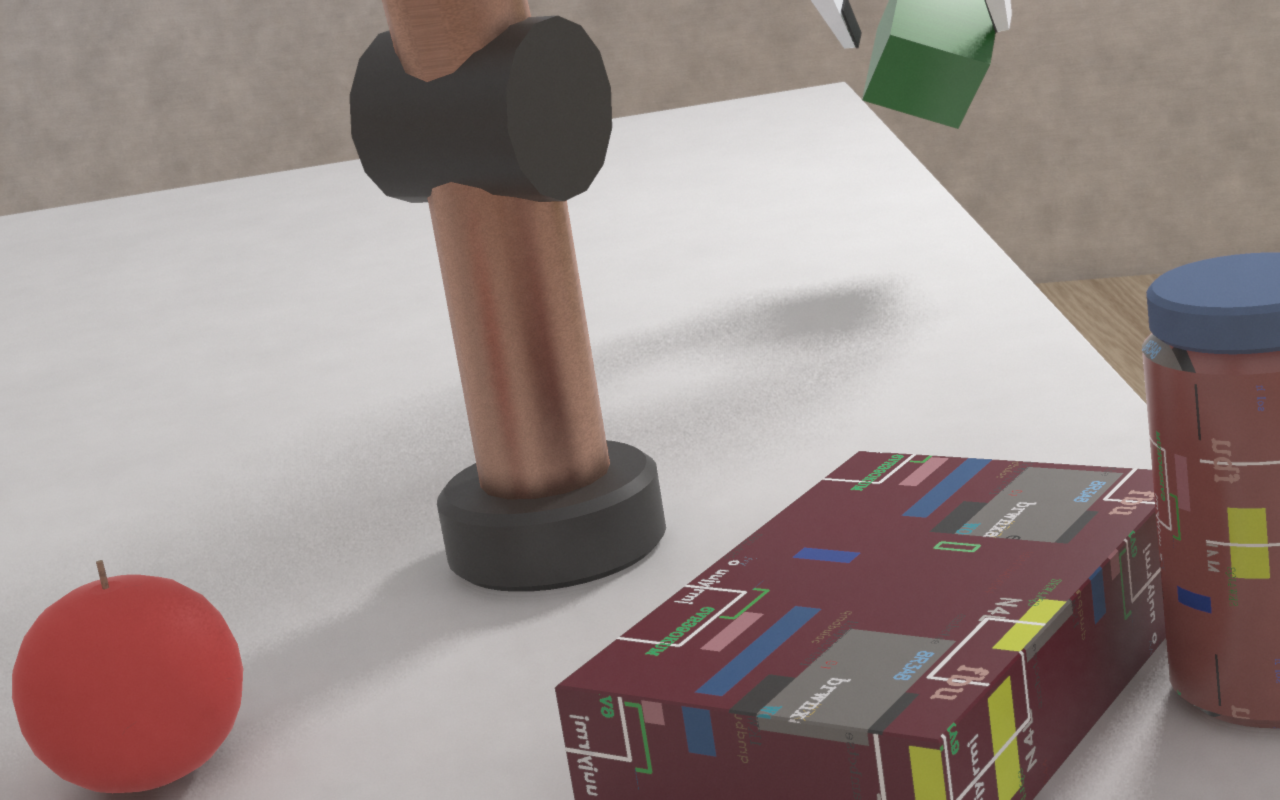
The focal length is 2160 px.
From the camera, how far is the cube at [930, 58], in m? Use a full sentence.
The depth of the cube at [930, 58] is 1.195 m.
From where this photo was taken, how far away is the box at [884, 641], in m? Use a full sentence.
The distance between the lens and the box at [884, 641] is 0.685 m.
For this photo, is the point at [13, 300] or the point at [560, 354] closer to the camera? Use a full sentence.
Of the point at [13, 300] and the point at [560, 354], the one in front from the camera's view is the point at [560, 354].
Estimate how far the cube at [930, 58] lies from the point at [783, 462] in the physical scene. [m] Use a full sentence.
The actual distance between the point at [783, 462] and the cube at [930, 58] is close to 0.304 m.
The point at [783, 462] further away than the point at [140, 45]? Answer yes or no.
no
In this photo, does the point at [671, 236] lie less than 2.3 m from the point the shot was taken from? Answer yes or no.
yes
